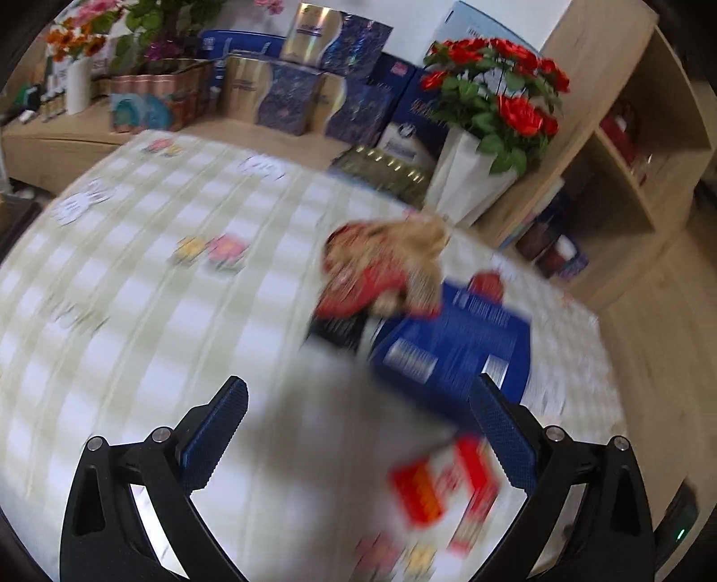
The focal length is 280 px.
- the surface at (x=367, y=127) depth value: 22.3 inches
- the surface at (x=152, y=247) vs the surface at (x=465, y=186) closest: the surface at (x=152, y=247)
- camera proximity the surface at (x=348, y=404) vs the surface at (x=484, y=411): the surface at (x=484, y=411)
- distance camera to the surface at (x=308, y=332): 9.0 inches
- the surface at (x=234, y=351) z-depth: 8.1 inches
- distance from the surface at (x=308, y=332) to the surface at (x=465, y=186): 16.6 inches
